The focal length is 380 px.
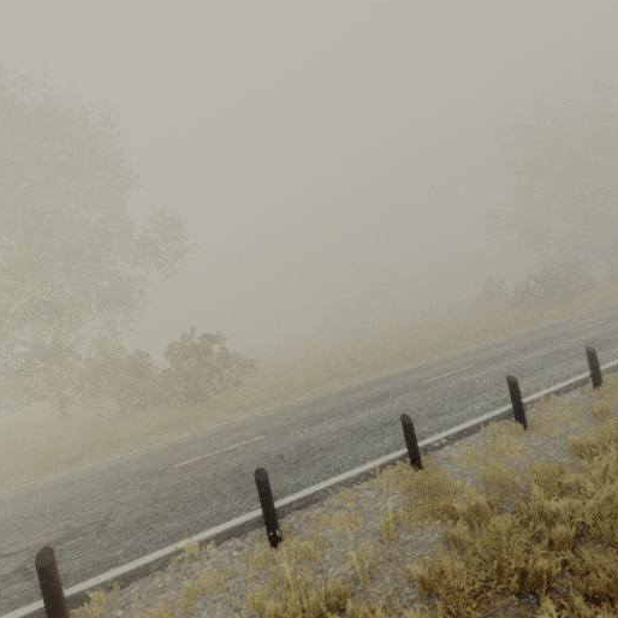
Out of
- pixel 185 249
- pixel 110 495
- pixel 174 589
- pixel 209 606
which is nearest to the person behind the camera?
pixel 209 606

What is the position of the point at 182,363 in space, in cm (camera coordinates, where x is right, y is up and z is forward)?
(-554, -247, 1707)

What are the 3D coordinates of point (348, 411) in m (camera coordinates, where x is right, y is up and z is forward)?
(1.09, -2.85, 10.41)

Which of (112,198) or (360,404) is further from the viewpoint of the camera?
(112,198)

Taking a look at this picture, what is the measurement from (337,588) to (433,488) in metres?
1.90

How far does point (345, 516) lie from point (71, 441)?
14.2 meters

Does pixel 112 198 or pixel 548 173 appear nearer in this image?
pixel 112 198

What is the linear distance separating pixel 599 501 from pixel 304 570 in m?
3.37

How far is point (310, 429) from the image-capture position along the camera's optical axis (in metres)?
9.53

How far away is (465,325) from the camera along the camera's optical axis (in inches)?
963

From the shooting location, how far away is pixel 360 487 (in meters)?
6.37

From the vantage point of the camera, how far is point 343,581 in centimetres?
427

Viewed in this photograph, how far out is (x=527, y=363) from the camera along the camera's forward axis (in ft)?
37.3

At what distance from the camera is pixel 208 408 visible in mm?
16414

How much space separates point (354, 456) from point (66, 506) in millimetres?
6003

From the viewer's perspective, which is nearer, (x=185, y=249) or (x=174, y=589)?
(x=174, y=589)

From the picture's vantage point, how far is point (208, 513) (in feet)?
20.8

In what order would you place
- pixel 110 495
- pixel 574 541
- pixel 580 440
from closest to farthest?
pixel 574 541 < pixel 580 440 < pixel 110 495

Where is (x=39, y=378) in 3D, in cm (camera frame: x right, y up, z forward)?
(-1230, -323, 1796)

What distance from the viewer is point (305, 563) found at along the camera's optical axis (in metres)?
4.76

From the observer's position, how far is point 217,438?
10.8m
